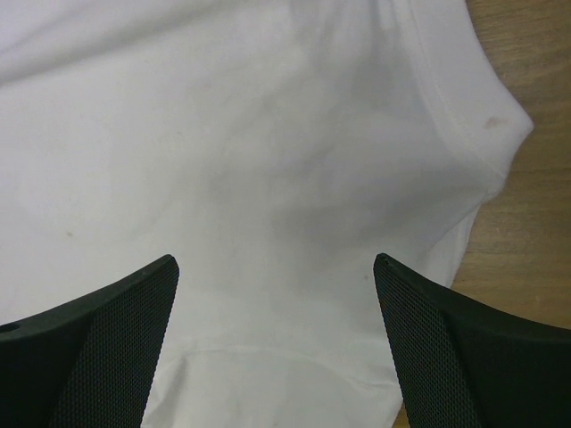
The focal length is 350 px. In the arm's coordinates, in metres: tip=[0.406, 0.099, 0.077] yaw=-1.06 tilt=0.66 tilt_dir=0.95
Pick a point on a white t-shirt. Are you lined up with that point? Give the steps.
White t-shirt: at (268, 144)
Spot straight below the gripper: (310, 221)
Gap right in the image ≈ -0.024 m
Gap up in the image ≈ 0.045 m
Image right, in the arm's axes = (cos(yaw), sin(yaw)) = (cos(-1.06), sin(-1.06)) = (0.489, -0.872)
Image up, in the arm's axes = (-sin(yaw), cos(yaw)) = (0.872, 0.489)
Move = gap right * image right + gap up * image up = -0.024 * (0.489, -0.872) + 0.045 * (0.872, 0.489) = (0.028, 0.043) m
New position = tip + move = (0.406, 0.099) + (0.028, 0.043) = (0.434, 0.142) m
Distance to move = sqrt(0.028^2 + 0.043^2) = 0.051 m
Lined up (within 0.02 m)? 0.051 >= 0.02, so no
